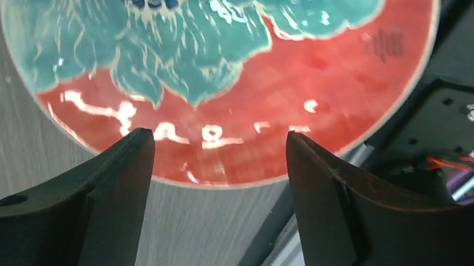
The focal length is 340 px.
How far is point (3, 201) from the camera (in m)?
0.069
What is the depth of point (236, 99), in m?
0.214
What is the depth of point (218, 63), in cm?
19.7
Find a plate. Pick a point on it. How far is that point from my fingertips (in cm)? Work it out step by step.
Where the fingertips would meet: pixel (219, 135), depth ≈ 14.9 cm
Plate: pixel (210, 15), depth ≈ 17.7 cm
Forward = object depth − fingertip depth = 17.7 − 14.9 = 2.8 cm
Right of the fingertips ≈ -0.5 cm
Down from the fingertips ≈ -6.0 cm
Total distance = √(forward² + right² + down²) = √(2.8² + (-0.5)² + (-6.0)²) = 6.6 cm
